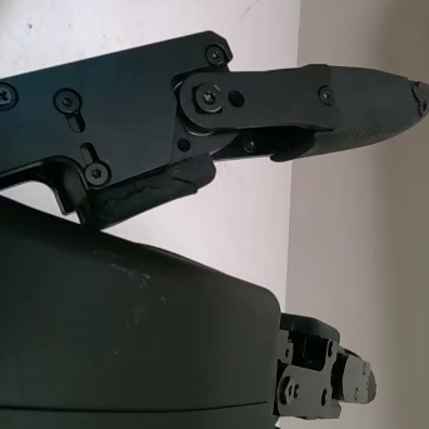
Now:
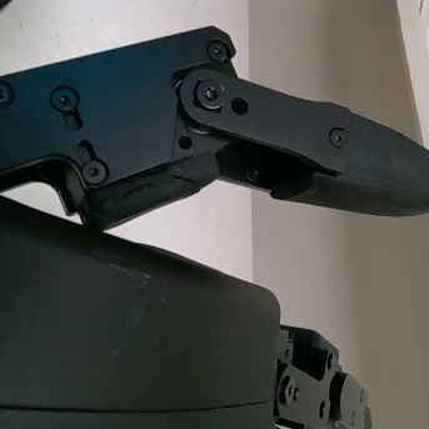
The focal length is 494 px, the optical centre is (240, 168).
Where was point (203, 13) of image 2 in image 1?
[251, 23]
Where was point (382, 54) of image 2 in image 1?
out of view
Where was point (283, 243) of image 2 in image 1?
[319, 256]
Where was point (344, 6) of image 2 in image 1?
[397, 23]
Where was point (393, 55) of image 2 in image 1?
out of view
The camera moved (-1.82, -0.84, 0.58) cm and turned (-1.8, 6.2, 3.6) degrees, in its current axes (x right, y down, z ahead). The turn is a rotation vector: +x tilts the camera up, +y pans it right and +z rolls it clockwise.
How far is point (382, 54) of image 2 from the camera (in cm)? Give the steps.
Same point in image 1: out of view, so can't triangulate
Estimated depth ≈ 77.2 cm
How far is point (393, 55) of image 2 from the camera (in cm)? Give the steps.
Same point in image 1: out of view, so can't triangulate
Estimated depth ≈ 76.4 cm
